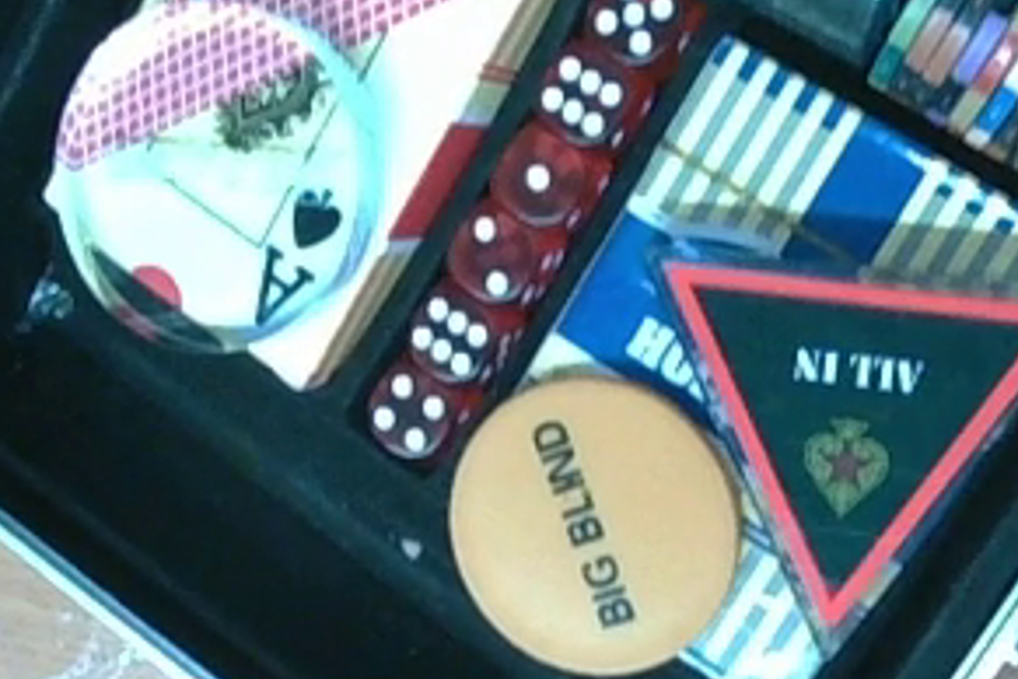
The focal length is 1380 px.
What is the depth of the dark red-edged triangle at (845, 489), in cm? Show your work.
True size ≈ 5.2 cm
Opposite edges: (828, 628), (871, 284)
Size in pixels = sqrt((871 - 828)^2 + (628 - 284)^2) = 347 px
Distance = focal length * true size / size in pixels = 1380 * 5.2 / 347 = 20.7 cm
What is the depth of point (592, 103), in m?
0.232
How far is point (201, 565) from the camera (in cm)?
25.5
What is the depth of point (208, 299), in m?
0.242
